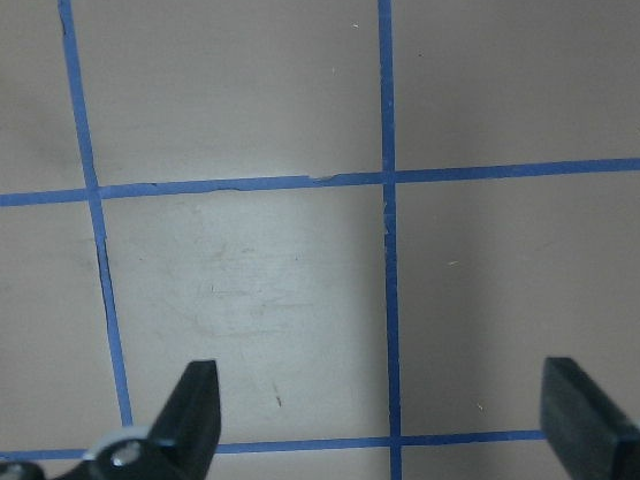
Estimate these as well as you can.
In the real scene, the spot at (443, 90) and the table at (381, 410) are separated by 27.4 cm, point to point.
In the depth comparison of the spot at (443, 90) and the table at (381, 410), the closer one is the spot at (443, 90).
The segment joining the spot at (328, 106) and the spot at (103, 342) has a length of 27.5 cm.
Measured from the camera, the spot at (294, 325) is 45.6 cm away.
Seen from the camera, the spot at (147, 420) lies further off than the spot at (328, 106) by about 6.6 cm.
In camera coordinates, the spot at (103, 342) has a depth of 46.6 cm.
